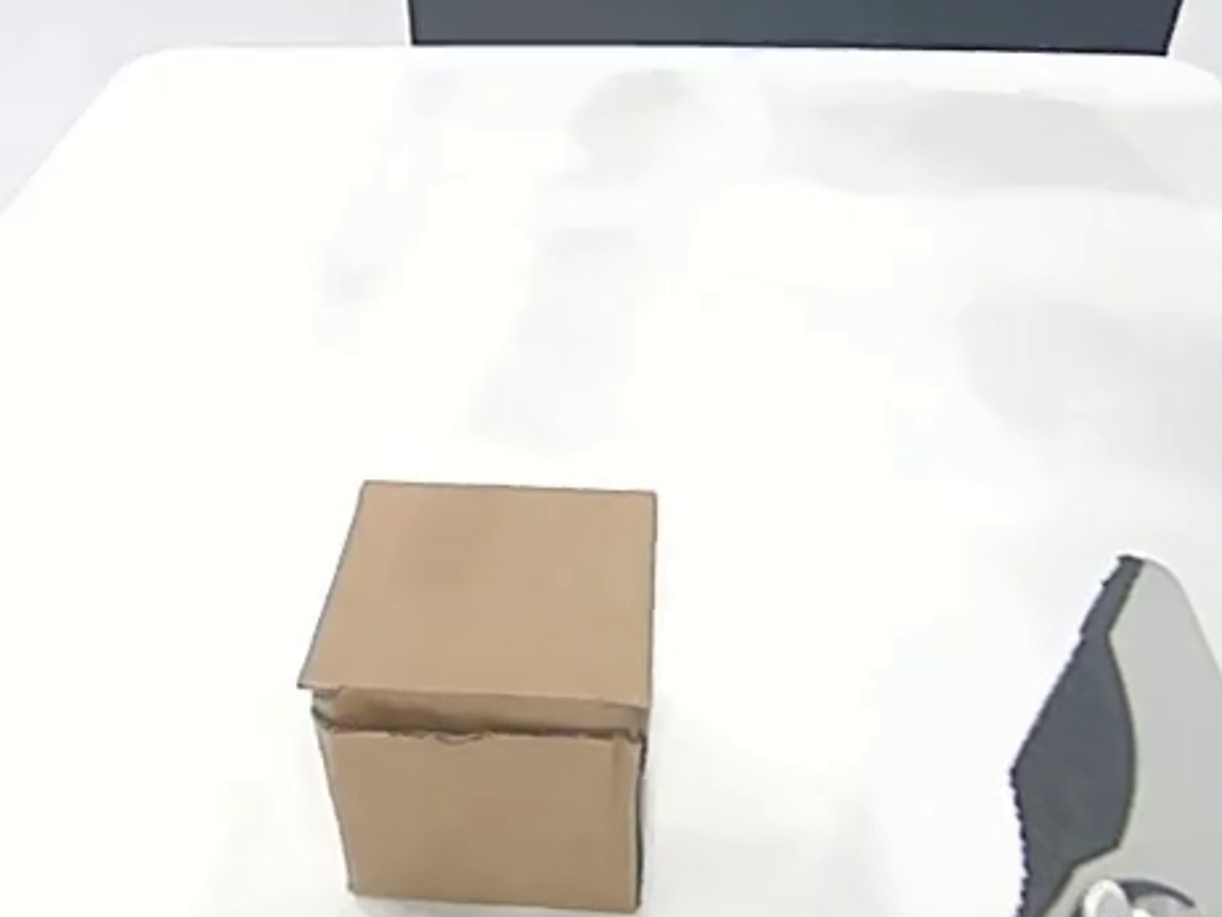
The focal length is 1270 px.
How far is the cardboard at (x=483, y=642) from where the picture was taken?
[A] 63.7 cm [B] 14.3 cm [C] 30.2 cm
C
Find the true width of the cardboard at (x=483, y=642).
[A] 14.6 cm [B] 4.2 cm [C] 7.8 cm
C
Before I go further, how long is the cardboard at (x=483, y=642)?
[A] 2.6 cm [B] 11.1 cm [C] 22.8 cm [D] 5.4 cm
B
